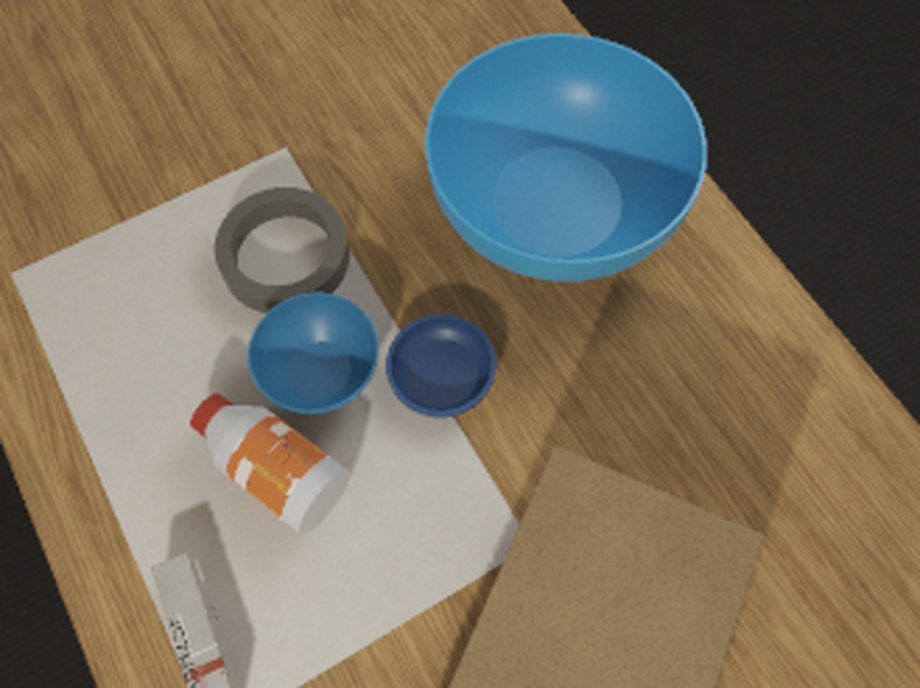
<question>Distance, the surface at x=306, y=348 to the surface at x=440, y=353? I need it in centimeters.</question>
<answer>10.0 centimetres</answer>
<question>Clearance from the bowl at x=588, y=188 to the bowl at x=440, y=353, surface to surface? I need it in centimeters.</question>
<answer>4.7 centimetres</answer>
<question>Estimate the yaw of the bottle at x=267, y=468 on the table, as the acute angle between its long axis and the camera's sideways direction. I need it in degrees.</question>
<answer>37 deg</answer>
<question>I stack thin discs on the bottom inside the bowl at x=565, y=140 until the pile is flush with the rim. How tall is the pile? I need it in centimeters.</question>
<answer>7.9 centimetres</answer>
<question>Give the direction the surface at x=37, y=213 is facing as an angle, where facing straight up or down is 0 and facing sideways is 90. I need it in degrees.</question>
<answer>0 deg</answer>
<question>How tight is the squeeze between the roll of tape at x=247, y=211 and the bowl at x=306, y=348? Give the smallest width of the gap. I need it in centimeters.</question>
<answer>1.1 centimetres</answer>
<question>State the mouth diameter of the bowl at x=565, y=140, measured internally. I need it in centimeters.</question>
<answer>20.1 centimetres</answer>
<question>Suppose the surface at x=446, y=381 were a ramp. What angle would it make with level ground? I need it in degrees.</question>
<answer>0 deg</answer>
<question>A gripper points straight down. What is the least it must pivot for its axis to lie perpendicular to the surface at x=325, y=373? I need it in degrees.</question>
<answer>0 deg</answer>
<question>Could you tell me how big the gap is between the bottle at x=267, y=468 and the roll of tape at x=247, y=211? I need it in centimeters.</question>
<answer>8.0 centimetres</answer>
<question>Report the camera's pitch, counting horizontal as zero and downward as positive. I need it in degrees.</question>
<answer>65 deg</answer>
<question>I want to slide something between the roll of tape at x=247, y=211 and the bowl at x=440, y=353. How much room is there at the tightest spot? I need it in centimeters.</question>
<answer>6.9 centimetres</answer>
